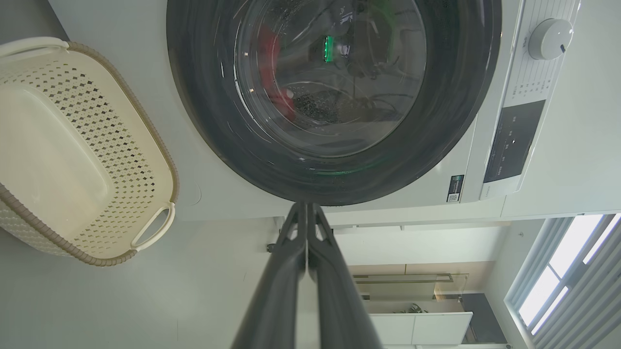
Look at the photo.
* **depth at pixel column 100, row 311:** 43.9 cm
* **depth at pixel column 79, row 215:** 35.3 cm
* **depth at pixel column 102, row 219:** 36.2 cm
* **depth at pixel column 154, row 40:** 35.2 cm
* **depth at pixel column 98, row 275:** 44.5 cm
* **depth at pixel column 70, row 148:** 39.0 cm
